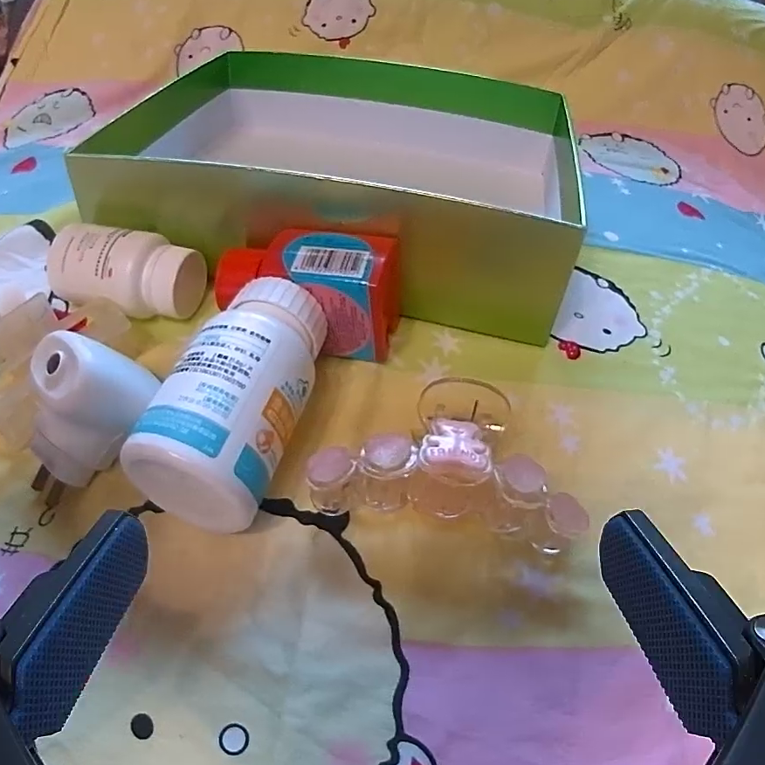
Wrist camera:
Q1. If the orange bottle at 327,283 were knocked directly away from the white plug, would it slide toward the right or left edge of the picture?
A1. right

Q2. Suppose I rotate this shot 90° clockwise to make it portrait. Will the blue-label bottle at 228,411 sit lower or higher in the frame than the white plug?
A2. lower

Q3. Working up from the photo's lower edge, would the orange bottle at 327,283 be met later than the white plug?
A3. yes

Q4. Is the plain white bottle at 121,266 lost if only the left half of the frame is kept?
A4. no

Q5. In a top-to-bottom list of what's in the photo, would the blue-label bottle at 228,411 be placed ahead of the plain white bottle at 121,266?
A5. no

